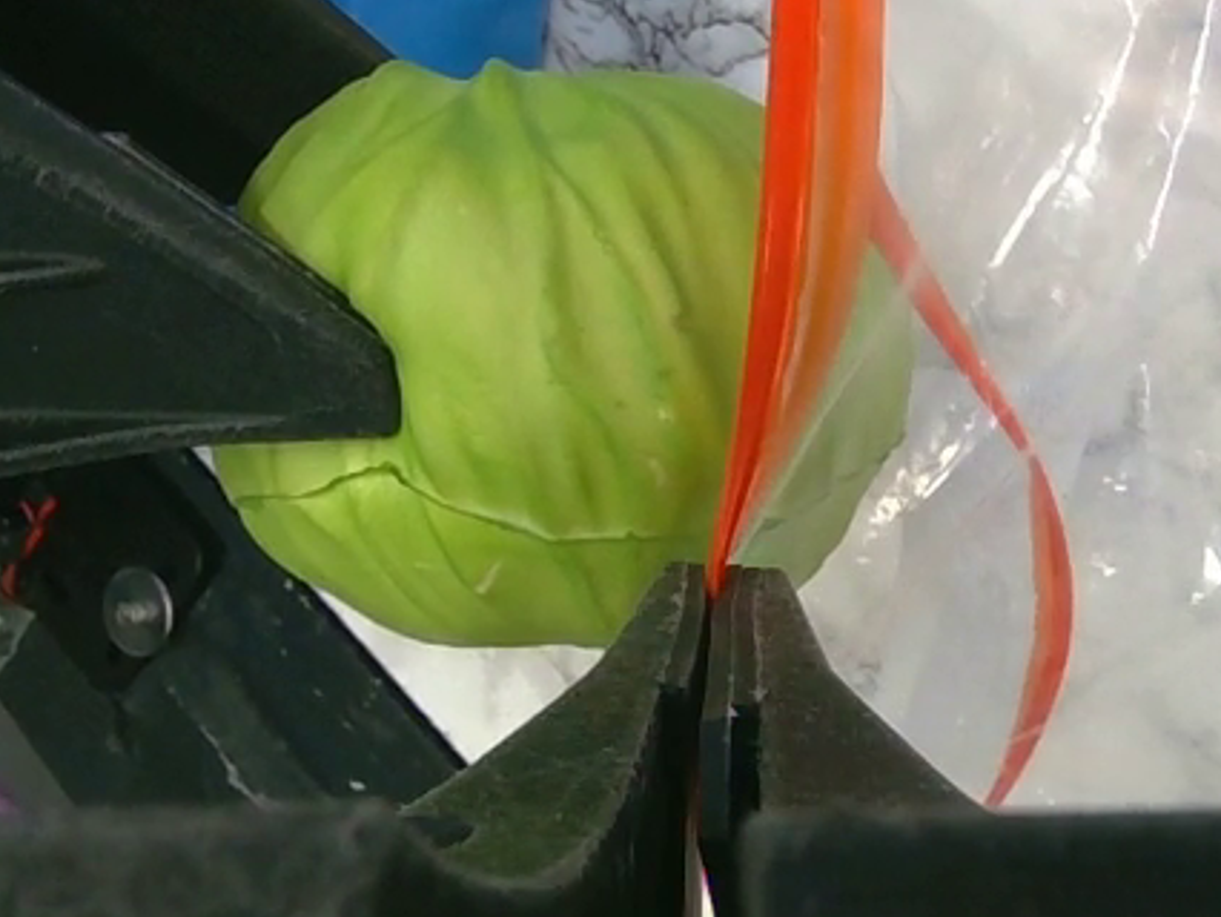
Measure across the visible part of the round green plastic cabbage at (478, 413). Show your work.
Actual size: about 7.5 cm
Opposite edges: (452, 644), (517, 71)
Size in pixels = sqrt((517 - 452)^2 + (644 - 71)^2) = 577 px
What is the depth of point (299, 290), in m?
0.142
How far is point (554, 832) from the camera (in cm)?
7.2
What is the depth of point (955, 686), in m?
0.320
